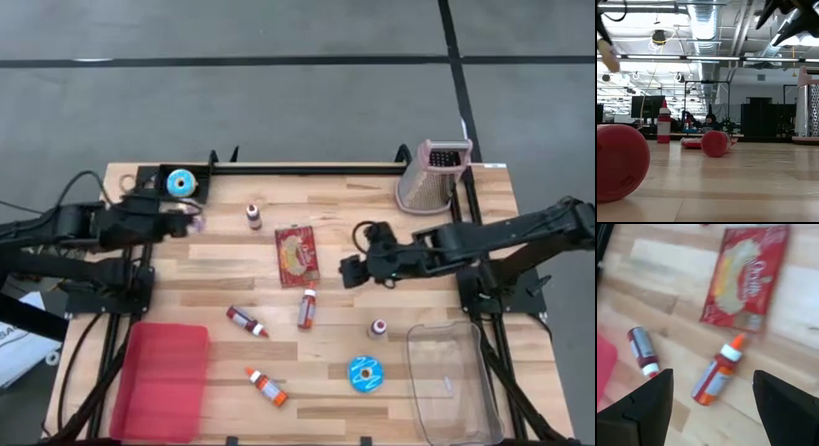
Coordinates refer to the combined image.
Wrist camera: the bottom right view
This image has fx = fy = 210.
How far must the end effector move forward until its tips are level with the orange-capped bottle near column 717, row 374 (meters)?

0.171

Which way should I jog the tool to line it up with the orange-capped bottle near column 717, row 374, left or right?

right

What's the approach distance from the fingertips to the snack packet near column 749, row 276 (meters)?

0.229

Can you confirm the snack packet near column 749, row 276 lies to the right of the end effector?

Yep

